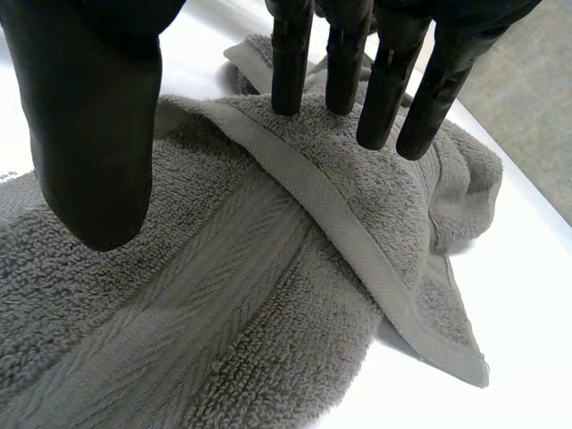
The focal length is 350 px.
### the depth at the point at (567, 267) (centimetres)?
I'd estimate 50.8 centimetres.

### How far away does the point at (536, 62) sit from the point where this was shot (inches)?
30.7 inches from the camera.

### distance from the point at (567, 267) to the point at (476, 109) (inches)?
Best guess: 20.1 inches.

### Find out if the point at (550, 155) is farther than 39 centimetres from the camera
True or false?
true

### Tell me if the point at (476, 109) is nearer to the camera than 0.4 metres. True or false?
false

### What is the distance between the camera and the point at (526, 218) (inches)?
That's 22.4 inches.

